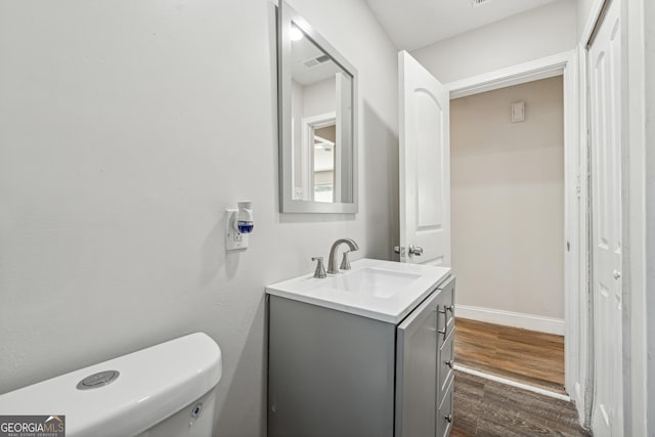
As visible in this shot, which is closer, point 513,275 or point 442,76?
point 442,76

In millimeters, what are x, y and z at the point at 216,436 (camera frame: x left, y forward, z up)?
(345, 842, -678)

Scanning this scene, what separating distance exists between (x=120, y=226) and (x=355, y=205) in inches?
45.8

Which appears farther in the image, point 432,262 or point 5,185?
point 432,262

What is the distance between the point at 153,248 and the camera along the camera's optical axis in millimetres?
696

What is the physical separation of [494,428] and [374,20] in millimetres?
2581

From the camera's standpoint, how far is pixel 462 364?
2.01 m

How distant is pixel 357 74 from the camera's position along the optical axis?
163 cm

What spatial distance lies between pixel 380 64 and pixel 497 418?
2335 millimetres

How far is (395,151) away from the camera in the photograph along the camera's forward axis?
2262mm

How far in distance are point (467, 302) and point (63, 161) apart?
3.25 m

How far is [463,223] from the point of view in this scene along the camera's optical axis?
115 inches

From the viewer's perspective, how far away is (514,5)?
1.82m

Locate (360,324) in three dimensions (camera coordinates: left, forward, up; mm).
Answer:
(-97, 792, -311)

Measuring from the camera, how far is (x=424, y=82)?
1.81 m

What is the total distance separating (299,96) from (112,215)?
0.88 meters

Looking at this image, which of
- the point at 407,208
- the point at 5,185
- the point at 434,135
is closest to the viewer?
the point at 5,185

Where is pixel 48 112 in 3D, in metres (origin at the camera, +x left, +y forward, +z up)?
(0.56, 0.54, 0.21)

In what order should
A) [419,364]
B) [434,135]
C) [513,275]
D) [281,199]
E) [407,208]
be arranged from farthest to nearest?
1. [513,275]
2. [434,135]
3. [407,208]
4. [281,199]
5. [419,364]

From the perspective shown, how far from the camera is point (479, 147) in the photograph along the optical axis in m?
2.82

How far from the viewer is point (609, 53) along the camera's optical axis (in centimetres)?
115

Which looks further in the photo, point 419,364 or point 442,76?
point 442,76

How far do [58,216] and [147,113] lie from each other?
0.31 m
